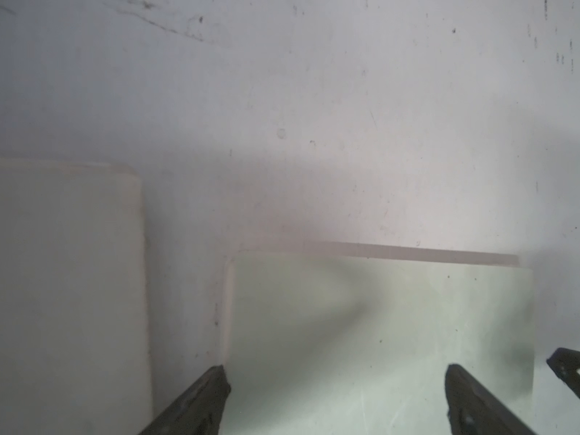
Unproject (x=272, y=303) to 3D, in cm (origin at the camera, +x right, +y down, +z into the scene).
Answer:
(-0.7, 3.5, 10.5)

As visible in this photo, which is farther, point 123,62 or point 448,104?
point 448,104

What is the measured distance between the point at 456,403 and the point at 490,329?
0.117 metres

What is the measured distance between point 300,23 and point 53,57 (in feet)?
0.303

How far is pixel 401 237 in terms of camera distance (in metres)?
0.133

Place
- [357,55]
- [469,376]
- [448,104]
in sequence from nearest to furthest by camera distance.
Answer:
[469,376], [357,55], [448,104]

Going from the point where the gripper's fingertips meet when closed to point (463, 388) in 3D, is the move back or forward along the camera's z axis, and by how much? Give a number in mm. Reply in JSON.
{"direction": "back", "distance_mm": 22}

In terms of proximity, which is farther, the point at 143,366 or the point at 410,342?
the point at 410,342

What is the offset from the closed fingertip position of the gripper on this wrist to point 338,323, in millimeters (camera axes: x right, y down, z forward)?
(13, -6, 23)

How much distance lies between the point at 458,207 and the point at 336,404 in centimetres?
13.3

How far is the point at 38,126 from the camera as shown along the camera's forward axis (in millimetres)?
86

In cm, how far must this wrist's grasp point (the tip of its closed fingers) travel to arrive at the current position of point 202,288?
5.3

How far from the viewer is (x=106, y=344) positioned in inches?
3.33

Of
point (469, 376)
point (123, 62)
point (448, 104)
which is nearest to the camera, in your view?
point (469, 376)

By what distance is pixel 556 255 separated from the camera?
0.194m

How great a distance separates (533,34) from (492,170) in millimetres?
126

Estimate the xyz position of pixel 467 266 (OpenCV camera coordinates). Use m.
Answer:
(0.119, 0.031, 0.149)

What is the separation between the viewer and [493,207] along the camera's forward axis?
0.535ft

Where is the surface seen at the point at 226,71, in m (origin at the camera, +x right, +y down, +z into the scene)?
(-0.025, -0.056, 0.105)

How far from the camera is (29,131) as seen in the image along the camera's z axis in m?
0.085

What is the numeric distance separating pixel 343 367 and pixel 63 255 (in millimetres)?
117

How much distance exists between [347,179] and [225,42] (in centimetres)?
7.6

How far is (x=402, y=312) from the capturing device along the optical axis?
0.128m

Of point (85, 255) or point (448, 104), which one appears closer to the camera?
point (85, 255)

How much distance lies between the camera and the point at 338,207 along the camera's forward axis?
12.0cm

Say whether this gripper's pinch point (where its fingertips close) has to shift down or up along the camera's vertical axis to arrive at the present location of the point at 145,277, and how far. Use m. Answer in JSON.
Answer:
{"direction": "up", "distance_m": 0.035}

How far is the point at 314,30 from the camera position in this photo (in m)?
0.120
